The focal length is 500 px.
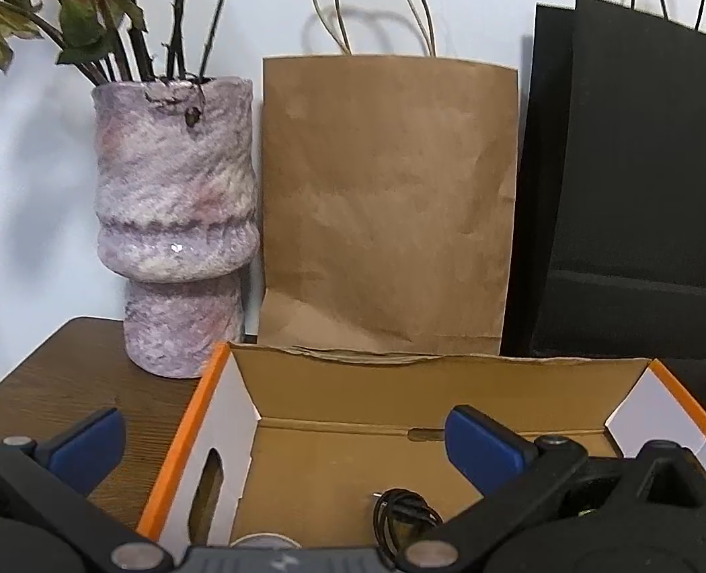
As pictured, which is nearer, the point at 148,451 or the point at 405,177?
the point at 148,451

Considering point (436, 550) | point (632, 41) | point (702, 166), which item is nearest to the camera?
point (436, 550)

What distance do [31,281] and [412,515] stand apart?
49.6cm

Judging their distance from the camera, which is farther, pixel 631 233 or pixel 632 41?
pixel 631 233

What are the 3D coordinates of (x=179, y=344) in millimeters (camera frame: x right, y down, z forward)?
(-139, 48, 387)

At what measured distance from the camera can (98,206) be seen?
349mm

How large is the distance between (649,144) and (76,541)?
15.16 inches

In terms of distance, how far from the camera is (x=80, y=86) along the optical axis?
420 mm

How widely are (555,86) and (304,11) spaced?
0.218 metres

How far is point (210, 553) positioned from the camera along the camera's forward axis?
0.058 meters

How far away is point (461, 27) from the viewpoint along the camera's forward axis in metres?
0.387

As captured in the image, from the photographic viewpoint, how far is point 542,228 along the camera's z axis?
0.358m

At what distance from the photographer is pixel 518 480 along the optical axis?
84 millimetres

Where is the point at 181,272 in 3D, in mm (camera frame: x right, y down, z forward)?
(-123, -10, 347)

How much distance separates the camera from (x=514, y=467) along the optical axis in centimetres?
10.3

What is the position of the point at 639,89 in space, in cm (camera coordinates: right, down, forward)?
(20.9, -13.7, 29.7)

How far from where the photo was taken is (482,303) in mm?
397

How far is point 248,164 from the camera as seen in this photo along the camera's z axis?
1.219 ft

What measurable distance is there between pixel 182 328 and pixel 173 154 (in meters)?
0.141

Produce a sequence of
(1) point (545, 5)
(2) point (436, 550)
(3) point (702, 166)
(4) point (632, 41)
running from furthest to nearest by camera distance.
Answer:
1. (1) point (545, 5)
2. (3) point (702, 166)
3. (4) point (632, 41)
4. (2) point (436, 550)

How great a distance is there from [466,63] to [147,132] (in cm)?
23.9

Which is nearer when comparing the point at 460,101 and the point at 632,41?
the point at 632,41

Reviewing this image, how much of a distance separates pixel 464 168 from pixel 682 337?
9.22 inches
